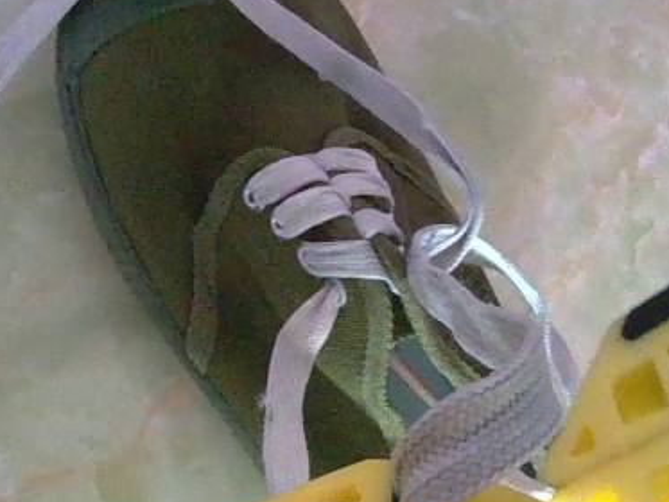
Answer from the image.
[request] If you measured from the camera, would the surface at (219, 395) or the surface at (58, 194) be closer?
[reply] surface at (219, 395)
[request] Is the surface at (564, 463) nearer the camera than the surface at (174, 51), or is it the reverse?
[reply] surface at (564, 463)
[request] How far away from the viewer does the surface at (43, 4) sit? In centimeters, please. Number only.
[reply] 19
[request] Estimate the real-world distance between the surface at (212, 431) and the surface at (74, 416). In centimeters, please. Number only.
[reply] 4
[request] Depth reading at the surface at (212, 431)? In centimeters, please. Number only.
[reply] 21
[request] distance the surface at (174, 51) and the surface at (58, 194)
In centimeters, please. Number only.
[reply] 6
[request] What's the distance from my viewpoint to the surface at (74, 416)? In centimeters, please. Number only.
[reply] 20
